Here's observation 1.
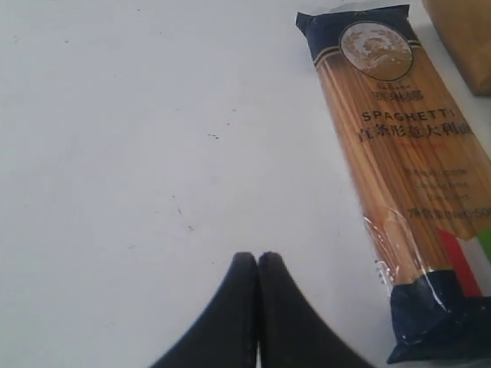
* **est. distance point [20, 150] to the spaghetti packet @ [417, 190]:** 11.4 inches
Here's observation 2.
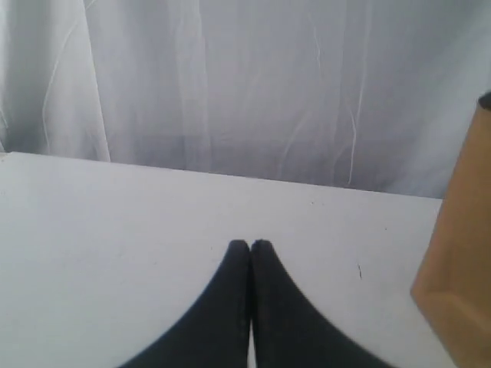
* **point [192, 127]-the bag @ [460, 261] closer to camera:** The bag @ [460, 261]
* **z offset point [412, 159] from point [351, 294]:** 11.8 inches
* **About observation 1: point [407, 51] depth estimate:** 11.9 inches
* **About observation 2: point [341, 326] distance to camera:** 17.3 inches
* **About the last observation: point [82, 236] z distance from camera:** 22.3 inches
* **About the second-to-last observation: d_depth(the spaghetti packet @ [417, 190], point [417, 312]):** 1.7 inches
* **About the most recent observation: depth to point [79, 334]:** 16.1 inches
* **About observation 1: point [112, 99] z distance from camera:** 14.3 inches
